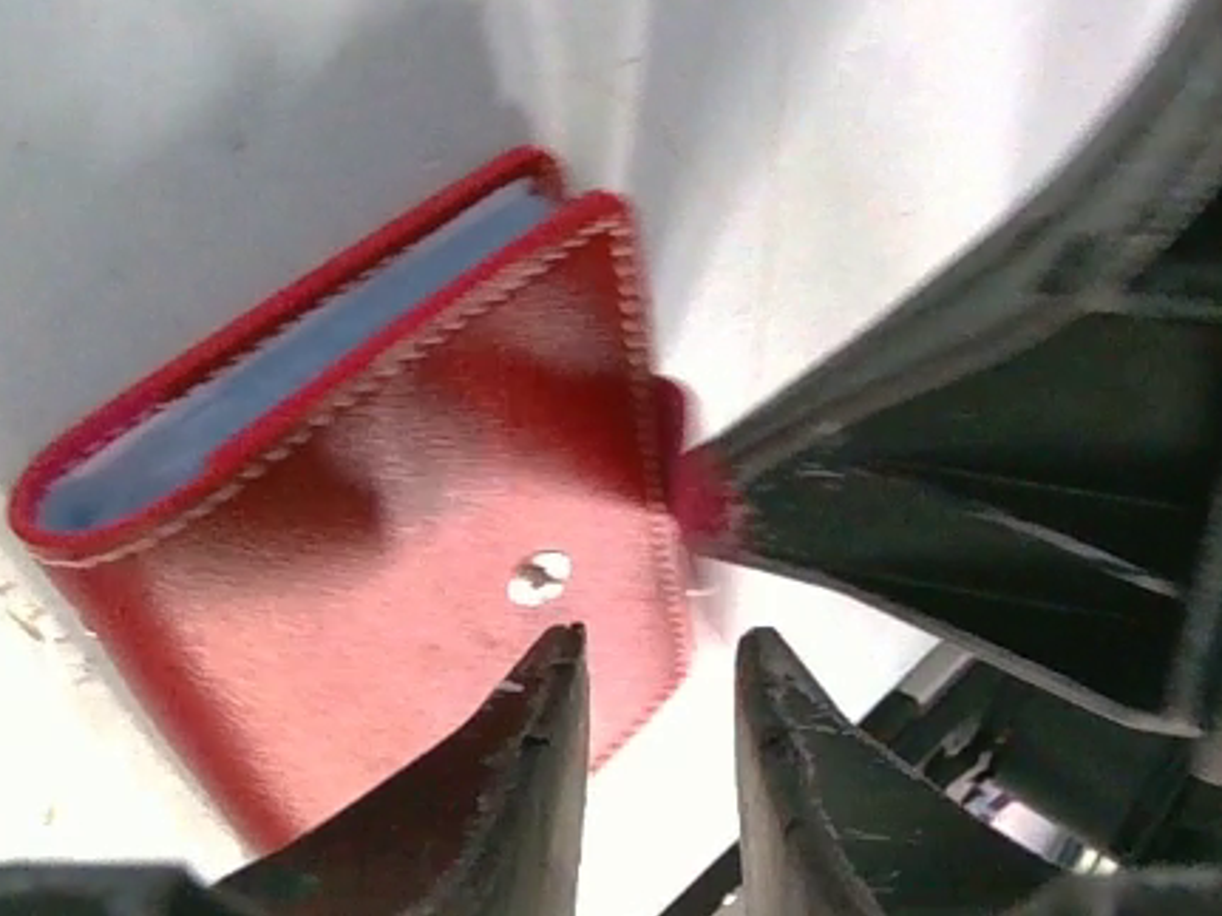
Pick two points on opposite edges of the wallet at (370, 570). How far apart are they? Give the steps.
Physical span ≈ 7.8 cm
Opposite edges: (148, 712), (668, 383)
Apparent span = √((668 − 148)² + (712 − 383)²) = 615 px
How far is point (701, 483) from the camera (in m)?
0.185
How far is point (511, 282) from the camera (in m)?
0.140
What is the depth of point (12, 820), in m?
0.140
